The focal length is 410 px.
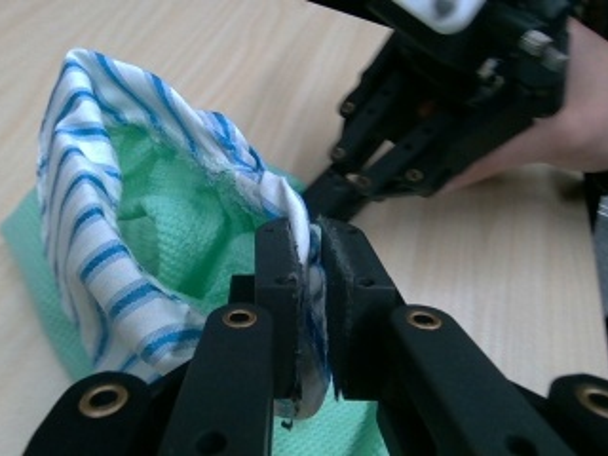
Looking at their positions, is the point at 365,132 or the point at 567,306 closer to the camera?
the point at 365,132

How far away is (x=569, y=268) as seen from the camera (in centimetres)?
25.3

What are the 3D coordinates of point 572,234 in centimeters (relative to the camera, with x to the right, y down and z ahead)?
(16.6, 0.4, 27.0)

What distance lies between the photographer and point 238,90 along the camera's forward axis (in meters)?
0.284

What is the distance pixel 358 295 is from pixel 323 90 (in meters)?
0.253

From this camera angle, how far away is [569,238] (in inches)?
10.50

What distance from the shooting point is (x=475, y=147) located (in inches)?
6.37

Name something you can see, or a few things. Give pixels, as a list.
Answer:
- blue-and-white striped collar (95,247)

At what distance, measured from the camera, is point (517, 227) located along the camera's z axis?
0.863 ft

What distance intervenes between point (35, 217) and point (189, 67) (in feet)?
0.500

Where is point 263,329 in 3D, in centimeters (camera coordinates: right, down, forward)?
(-0.7, 1.6, 6.6)

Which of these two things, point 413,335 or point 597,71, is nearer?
point 413,335

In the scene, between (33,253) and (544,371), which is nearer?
(33,253)

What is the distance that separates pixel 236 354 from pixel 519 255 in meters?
0.233

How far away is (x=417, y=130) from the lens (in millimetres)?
175

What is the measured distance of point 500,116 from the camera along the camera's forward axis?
153mm

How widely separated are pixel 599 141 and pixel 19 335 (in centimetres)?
25.9

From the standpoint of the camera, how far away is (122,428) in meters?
0.050
